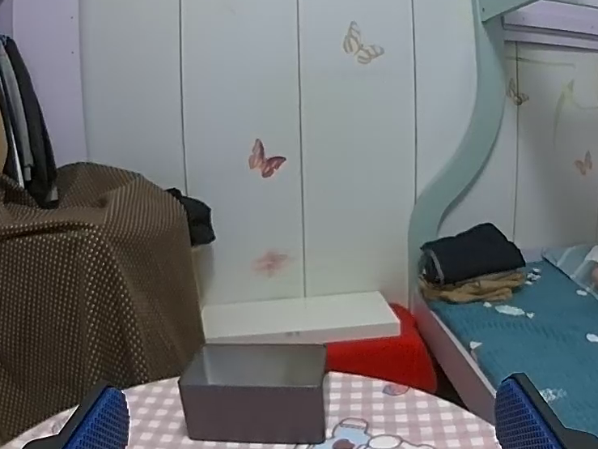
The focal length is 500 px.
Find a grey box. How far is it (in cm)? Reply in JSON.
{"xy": [244, 395], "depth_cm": 46.8}
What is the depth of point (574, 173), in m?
1.78
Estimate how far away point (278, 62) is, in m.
1.62
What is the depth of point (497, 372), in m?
1.13
